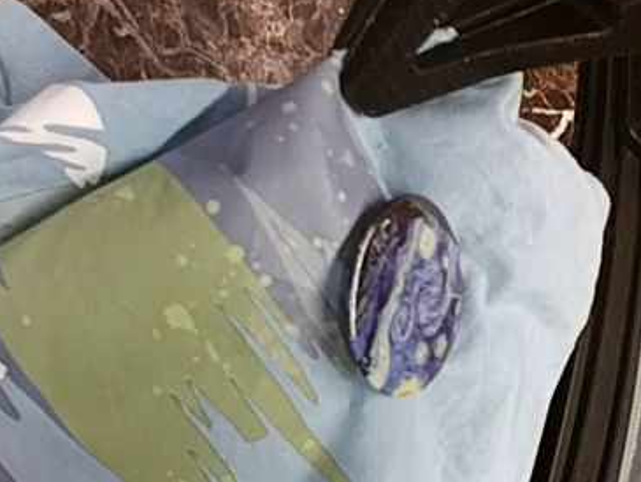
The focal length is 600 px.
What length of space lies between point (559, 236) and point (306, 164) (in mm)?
74

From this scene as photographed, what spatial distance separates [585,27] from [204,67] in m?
0.137

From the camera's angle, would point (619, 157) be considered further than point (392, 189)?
Yes

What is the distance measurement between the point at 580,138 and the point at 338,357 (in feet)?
0.874

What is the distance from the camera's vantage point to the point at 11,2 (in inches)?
6.69

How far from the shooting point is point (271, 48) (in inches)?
9.04

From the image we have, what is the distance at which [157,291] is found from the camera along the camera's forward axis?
109 millimetres

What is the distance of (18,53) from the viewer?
0.168 m

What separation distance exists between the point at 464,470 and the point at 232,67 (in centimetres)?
16.0

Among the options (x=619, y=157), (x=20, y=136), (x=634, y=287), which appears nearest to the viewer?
(x=20, y=136)

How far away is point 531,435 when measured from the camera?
16.0cm

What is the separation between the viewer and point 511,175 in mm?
143

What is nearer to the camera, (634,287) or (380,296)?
(380,296)

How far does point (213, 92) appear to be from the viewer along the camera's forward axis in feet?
0.415

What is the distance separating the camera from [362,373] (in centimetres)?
12.2

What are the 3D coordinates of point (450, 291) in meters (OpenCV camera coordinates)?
(0.030, 0.012, 0.139)

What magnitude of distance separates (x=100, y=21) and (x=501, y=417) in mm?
182

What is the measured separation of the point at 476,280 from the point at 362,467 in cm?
5.3

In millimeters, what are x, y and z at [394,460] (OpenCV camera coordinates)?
(17, 49, 129)

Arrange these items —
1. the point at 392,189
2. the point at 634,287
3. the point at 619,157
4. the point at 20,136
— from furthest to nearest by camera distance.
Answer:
1. the point at 619,157
2. the point at 634,287
3. the point at 392,189
4. the point at 20,136

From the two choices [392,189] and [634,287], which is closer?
[392,189]

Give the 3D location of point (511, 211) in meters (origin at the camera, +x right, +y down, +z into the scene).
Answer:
(0.047, -0.008, 0.145)

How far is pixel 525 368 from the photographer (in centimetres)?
15.2
